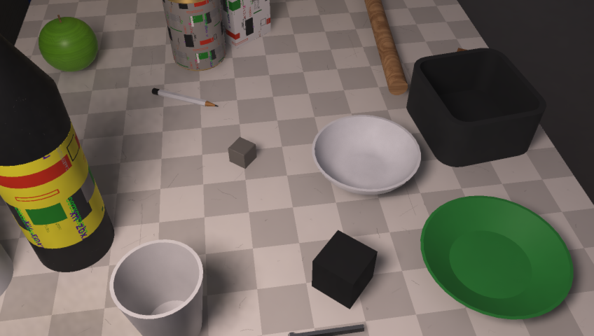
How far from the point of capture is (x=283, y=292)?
0.52 m

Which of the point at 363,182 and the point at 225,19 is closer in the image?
the point at 363,182

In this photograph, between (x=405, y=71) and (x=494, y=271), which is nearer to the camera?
(x=494, y=271)

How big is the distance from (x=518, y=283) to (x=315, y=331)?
200 mm

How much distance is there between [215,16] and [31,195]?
0.36 metres

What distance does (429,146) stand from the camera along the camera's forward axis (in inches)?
25.77

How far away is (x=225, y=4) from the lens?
755 millimetres

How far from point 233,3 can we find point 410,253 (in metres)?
0.41

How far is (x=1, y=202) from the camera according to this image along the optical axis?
0.60 meters

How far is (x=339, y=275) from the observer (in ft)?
1.58

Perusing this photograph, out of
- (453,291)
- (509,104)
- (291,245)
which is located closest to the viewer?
(453,291)

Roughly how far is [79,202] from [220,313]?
0.529 feet

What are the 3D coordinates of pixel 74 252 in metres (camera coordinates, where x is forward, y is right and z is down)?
(0.517, -0.209, 0.079)

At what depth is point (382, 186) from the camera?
0.60 m

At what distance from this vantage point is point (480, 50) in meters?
0.68

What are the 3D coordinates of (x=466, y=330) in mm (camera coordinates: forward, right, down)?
(492, 152, 146)

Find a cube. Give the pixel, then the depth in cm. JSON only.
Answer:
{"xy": [343, 269], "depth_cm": 48.7}

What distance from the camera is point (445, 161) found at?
2.069 feet

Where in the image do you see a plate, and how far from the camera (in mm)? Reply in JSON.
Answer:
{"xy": [496, 257], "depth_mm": 542}
